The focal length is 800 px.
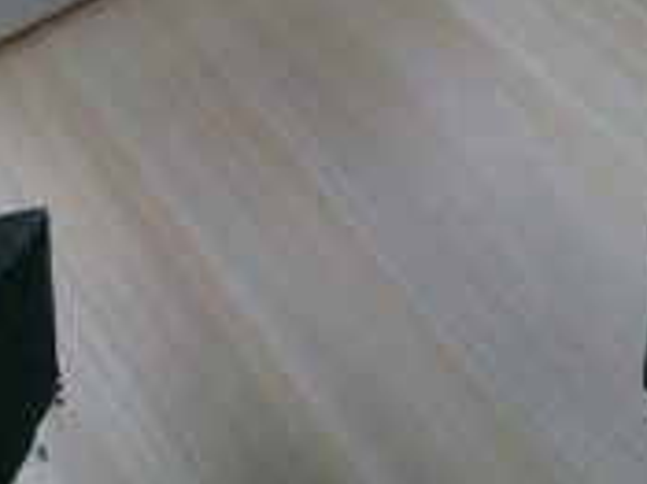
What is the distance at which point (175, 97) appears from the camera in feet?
0.57

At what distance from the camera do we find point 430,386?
15.2cm

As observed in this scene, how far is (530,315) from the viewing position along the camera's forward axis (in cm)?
15.8

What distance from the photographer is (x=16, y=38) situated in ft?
0.58

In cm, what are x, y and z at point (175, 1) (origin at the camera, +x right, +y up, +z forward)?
(-3.5, 5.6, 18.3)

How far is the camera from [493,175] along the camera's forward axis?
16.9 centimetres

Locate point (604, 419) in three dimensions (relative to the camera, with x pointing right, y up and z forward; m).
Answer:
(0.051, -0.032, 0.151)

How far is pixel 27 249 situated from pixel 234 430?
0.228 ft

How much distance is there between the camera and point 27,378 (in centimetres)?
9.0

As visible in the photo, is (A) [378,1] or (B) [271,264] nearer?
(B) [271,264]

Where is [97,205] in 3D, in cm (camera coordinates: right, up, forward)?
(-4.7, 0.8, 16.3)

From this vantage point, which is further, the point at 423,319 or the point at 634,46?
the point at 634,46

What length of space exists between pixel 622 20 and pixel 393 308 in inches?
3.46

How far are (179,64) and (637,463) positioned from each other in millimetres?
122

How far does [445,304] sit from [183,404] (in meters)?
0.05

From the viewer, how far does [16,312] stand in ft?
0.28

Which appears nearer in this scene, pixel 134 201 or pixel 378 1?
pixel 134 201

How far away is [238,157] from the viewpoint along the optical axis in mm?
168

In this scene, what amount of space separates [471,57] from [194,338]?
8.7 centimetres

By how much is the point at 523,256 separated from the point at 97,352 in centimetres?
8.5

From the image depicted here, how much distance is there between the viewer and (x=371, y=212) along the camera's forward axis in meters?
0.17
